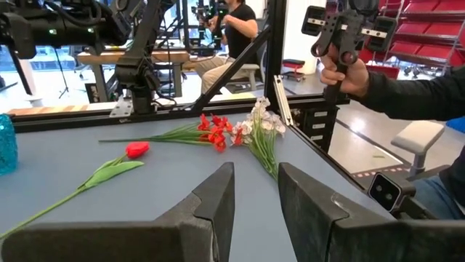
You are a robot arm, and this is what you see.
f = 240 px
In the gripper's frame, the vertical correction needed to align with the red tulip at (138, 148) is 12.8 cm down.
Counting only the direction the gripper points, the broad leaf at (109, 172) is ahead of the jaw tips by 26.0 cm.
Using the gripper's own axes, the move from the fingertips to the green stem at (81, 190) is 25.5 cm left, 15.7 cm down and 22.1 cm forward.
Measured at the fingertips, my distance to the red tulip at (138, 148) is 40.0 cm.
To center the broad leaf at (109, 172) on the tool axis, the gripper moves 22.9 cm left and 14.6 cm down.
